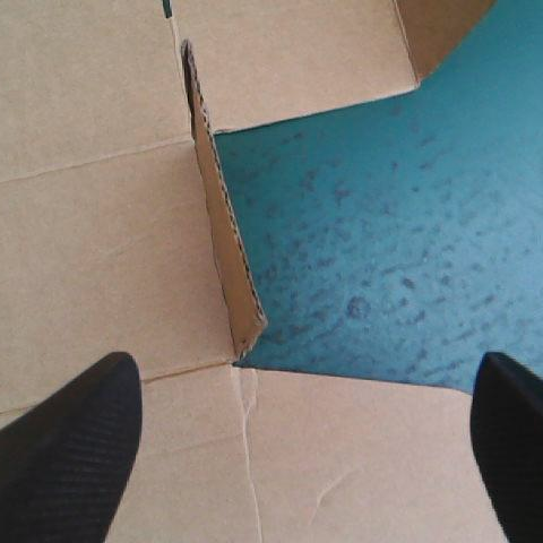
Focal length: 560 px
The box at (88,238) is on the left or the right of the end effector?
I'd say left.
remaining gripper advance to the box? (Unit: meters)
About 0.126 m.
